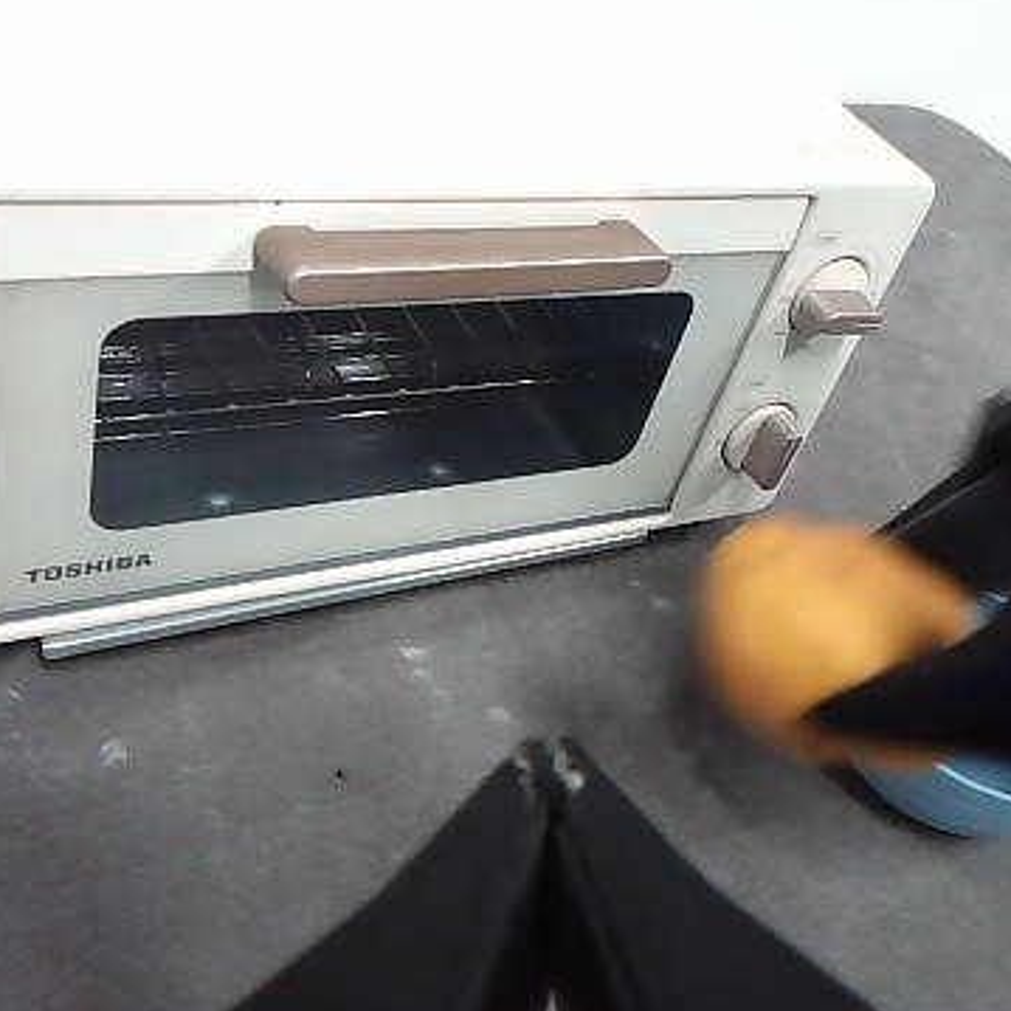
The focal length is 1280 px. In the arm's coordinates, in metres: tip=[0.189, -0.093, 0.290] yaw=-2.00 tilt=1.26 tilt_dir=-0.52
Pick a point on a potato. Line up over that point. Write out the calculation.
Potato: at (823, 637)
Spot straight below the gripper: below the picture
Offset right in the picture ≈ 0.123 m
Offset up in the picture ≈ 0.199 m
Picture right, in the arm's axes = (cos(yaw), sin(yaw)) = (cos(-2.00), sin(-2.00)) = (-0.416, -0.909)
Picture up, in the arm's axes = (-sin(yaw), cos(yaw)) = (0.909, -0.416)
Move = offset right × picture right + offset up × picture up = 0.123 × (-0.416, -0.909) + 0.199 × (0.909, -0.416) = (0.130, -0.195) m
Target = tip + move = (0.189, -0.093) + (0.130, -0.195) = (0.319, -0.288) m
Length of the move = √(0.130² + (-0.195)²) = 0.234 m
Lined up before the move (within 0.02 m)? 0.234 ≥ 0.02, so no
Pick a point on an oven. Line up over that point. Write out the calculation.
Oven: at (361, 268)
Spot straight below the gripper: below the picture
Offset right in the picture ≈ -0.033 m
Offset up in the picture ≈ 0.252 m
Picture right, in the arm's axes = (cos(yaw), sin(yaw)) = (cos(-2.00), sin(-2.00)) = (-0.416, -0.909)
Picture up, in the arm's axes = (-sin(yaw), cos(yaw)) = (0.909, -0.416)
Move = offset right × picture right + offset up × picture up = -0.033 × (-0.416, -0.909) + 0.252 × (0.909, -0.416) = (0.243, -0.075) m
Target = tip + move = (0.189, -0.093) + (0.243, -0.075) = (0.432, -0.168) m
Length of the move = √(0.243² + (-0.075)²) = 0.254 m
Lined up before the move (within 0.02 m)? 0.254 ≥ 0.02, so no
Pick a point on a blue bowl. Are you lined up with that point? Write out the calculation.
Blue bowl: at (978, 789)
Spot straight below the gripper: below the picture
Offset right in the picture ≈ 0.227 m
Offset up in the picture ≈ 0.232 m
Picture right, in the arm's axes = (cos(yaw), sin(yaw)) = (cos(-2.00), sin(-2.00)) = (-0.416, -0.909)
Picture up, in the arm's axes = (-sin(yaw), cos(yaw)) = (0.909, -0.416)
Move = offset right × picture right + offset up × picture up = 0.227 × (-0.416, -0.909) + 0.232 × (0.909, -0.416) = (0.116, -0.303) m
Target = tip + move = (0.189, -0.093) + (0.116, -0.303) = (0.305, -0.396) m
Length of the move = √(0.116² + (-0.303)²) = 0.324 m
Lined up (within 0.02 m)? 0.324 ≥ 0.02, so no
